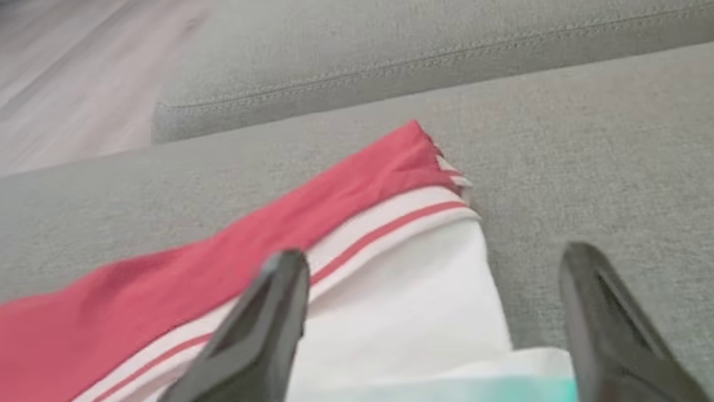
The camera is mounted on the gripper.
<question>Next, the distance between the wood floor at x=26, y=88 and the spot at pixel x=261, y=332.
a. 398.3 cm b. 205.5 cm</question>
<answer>b</answer>
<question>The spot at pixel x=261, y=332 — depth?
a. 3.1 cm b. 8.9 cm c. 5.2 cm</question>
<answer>b</answer>
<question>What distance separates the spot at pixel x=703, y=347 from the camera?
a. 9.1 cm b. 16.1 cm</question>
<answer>b</answer>
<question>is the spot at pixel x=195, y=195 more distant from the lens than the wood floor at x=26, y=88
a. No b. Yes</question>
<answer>a</answer>
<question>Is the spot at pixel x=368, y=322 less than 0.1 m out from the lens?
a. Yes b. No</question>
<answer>b</answer>
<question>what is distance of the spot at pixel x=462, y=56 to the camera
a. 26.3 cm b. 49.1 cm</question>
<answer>b</answer>
